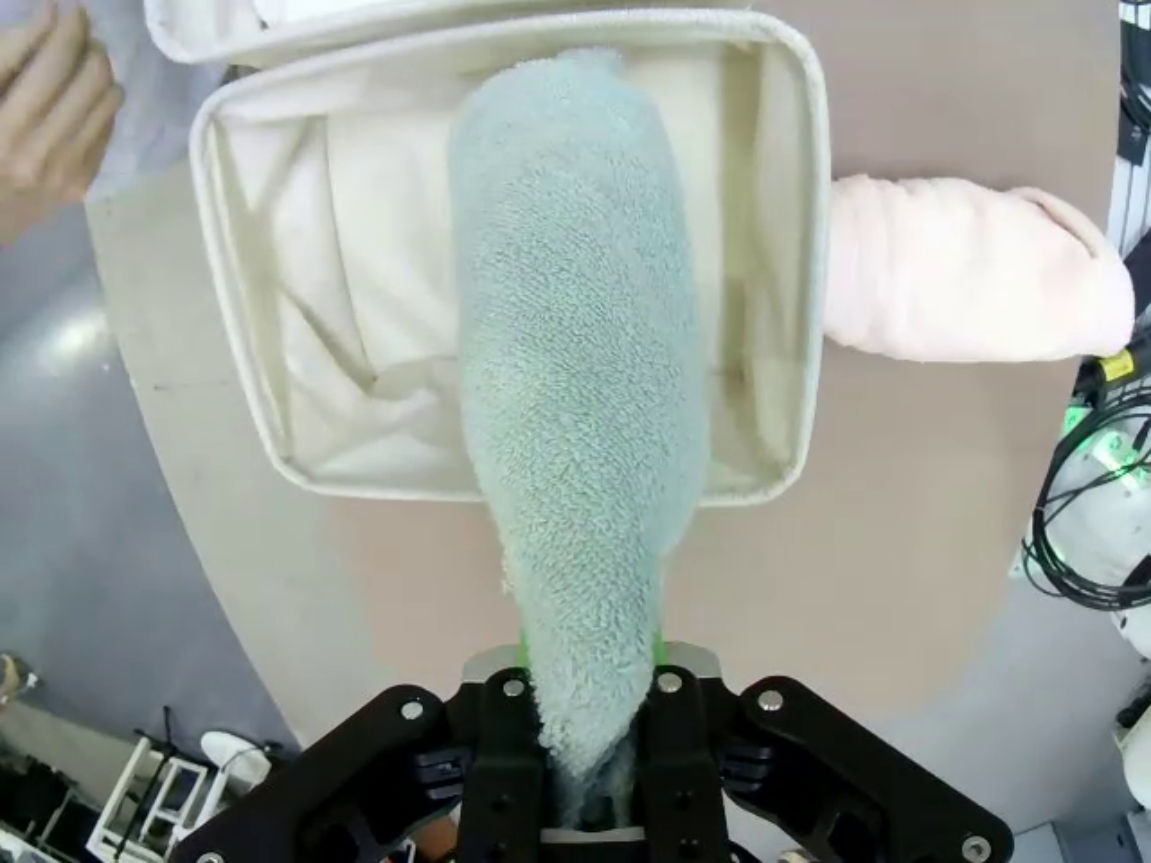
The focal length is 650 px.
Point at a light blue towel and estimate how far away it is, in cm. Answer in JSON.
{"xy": [581, 342], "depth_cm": 14.1}
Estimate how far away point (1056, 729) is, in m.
2.137
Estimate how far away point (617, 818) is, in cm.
9.6
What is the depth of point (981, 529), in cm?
47.4
